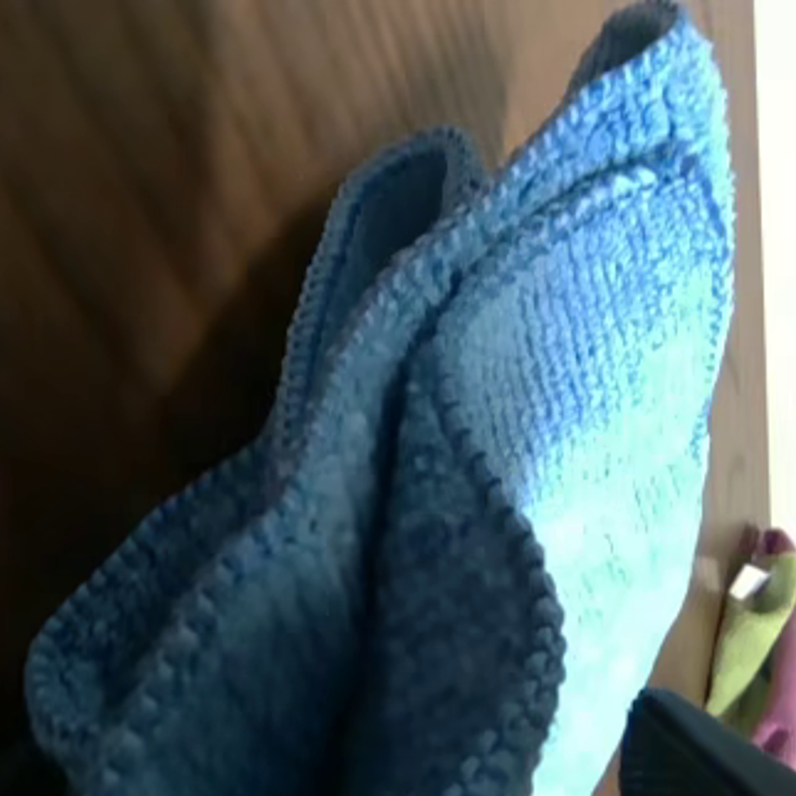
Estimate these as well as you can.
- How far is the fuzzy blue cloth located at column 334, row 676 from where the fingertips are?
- 19 mm
